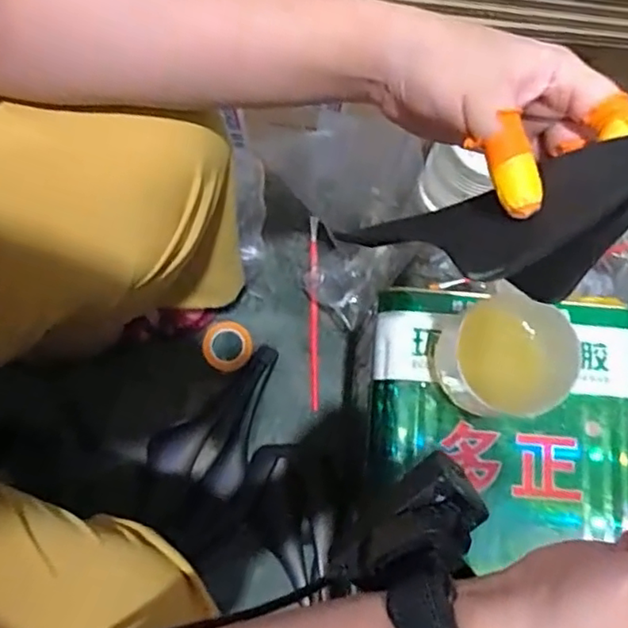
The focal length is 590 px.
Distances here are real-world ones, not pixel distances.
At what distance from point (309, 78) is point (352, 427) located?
48.3 centimetres

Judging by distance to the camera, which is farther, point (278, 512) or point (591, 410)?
point (278, 512)

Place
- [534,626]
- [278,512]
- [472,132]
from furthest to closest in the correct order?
[278,512] → [472,132] → [534,626]

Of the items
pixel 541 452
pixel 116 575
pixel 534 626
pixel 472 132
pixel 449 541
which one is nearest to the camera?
pixel 534 626

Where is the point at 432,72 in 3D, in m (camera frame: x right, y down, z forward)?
(0.058, -0.118, 0.287)

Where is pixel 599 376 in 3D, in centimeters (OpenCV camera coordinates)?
(24.5, 5.3, 50.5)

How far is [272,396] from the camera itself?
73.1 centimetres

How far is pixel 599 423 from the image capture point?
49.5 cm

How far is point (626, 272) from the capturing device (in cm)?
69.8

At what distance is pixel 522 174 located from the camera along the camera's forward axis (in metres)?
0.282

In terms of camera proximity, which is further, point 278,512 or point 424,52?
point 278,512

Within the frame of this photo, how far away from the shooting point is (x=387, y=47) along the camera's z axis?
0.295m

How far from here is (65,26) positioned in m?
0.299

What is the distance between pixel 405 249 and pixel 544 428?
261mm

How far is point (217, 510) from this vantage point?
0.681 metres

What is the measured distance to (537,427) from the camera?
49.9cm

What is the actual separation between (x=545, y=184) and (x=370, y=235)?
14.1 cm

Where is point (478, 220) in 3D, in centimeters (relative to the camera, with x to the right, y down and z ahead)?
(8.9, -5.1, 31.6)

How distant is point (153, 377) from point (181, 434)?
0.255 feet

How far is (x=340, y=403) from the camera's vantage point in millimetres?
727

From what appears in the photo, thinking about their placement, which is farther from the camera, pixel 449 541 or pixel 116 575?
pixel 116 575

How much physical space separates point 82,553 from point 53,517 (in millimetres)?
45

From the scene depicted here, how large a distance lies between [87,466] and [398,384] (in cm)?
39.5
